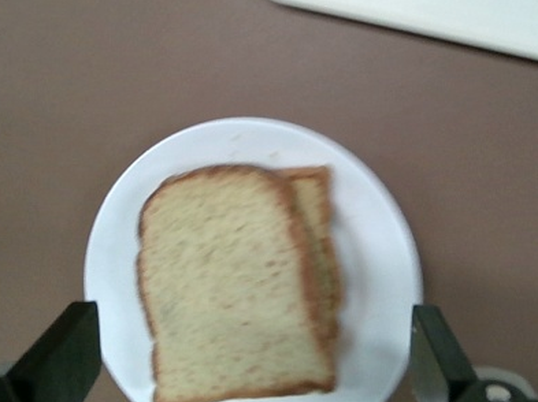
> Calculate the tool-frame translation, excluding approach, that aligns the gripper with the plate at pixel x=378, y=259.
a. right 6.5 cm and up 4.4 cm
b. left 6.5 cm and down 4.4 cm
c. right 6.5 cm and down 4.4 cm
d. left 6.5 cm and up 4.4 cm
c
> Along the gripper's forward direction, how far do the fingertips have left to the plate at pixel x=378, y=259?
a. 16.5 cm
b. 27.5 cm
a
